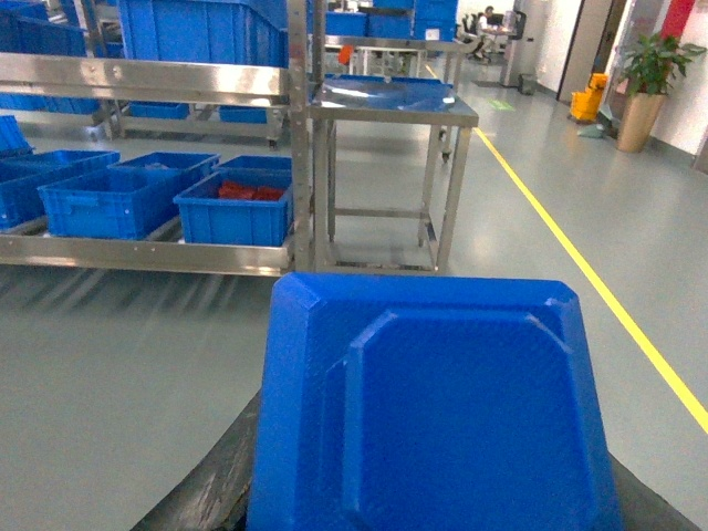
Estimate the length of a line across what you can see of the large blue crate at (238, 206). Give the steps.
True span ≈ 36.8 cm
Endpoints: (177, 204), (292, 209)
Apparent span = √((292 − 177)² + (209 − 204)²) = 115 px
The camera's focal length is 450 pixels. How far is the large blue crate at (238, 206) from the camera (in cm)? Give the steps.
Distance from the camera = focal length × true span ÷ apparent span = 450 × 36.8 ÷ 115 = 144.0 cm
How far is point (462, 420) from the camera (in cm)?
6.3
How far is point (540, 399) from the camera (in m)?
0.063
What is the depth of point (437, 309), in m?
0.063
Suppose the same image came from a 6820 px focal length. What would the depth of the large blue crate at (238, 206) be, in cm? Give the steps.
Distance from the camera = focal length × true span ÷ apparent span = 6820 × 36.8 ÷ 115 = 2182.4 cm
